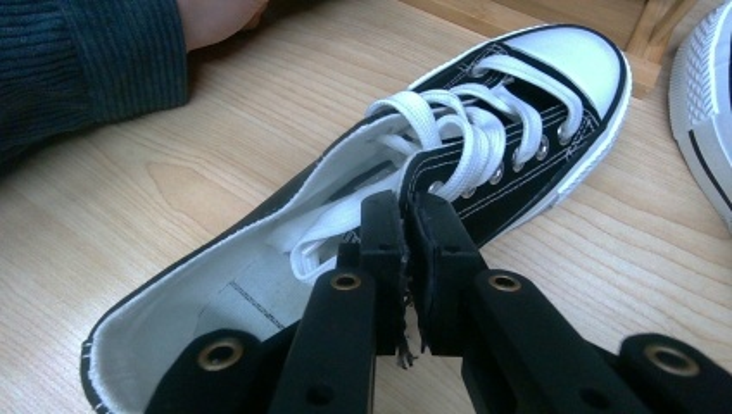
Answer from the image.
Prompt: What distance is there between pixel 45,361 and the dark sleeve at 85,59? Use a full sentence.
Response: The distance of pixel 45,361 from the dark sleeve at 85,59 is about 132 mm.

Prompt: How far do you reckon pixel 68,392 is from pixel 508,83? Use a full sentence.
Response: The distance from pixel 68,392 to pixel 508,83 is 223 mm.

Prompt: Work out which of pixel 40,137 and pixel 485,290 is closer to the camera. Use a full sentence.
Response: From the camera's viewpoint, the closer of pixel 40,137 and pixel 485,290 is pixel 485,290.

